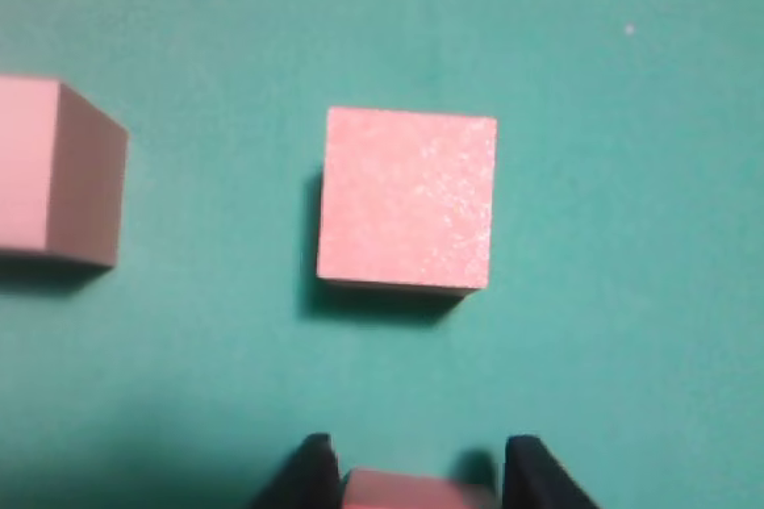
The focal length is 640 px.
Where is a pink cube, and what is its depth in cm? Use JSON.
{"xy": [62, 150], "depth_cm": 11.5}
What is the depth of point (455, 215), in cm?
11.6
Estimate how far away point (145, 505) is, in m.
0.14
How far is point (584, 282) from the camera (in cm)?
14.8
